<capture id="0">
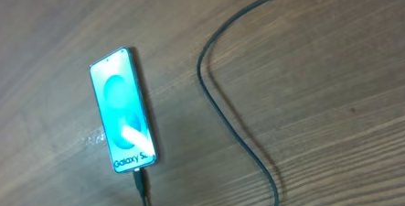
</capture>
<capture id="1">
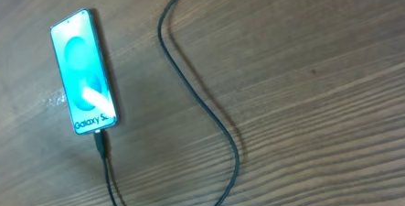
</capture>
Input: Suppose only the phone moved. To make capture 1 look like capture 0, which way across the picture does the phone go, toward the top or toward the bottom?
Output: Toward the bottom.
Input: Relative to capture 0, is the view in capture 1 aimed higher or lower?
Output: Lower.
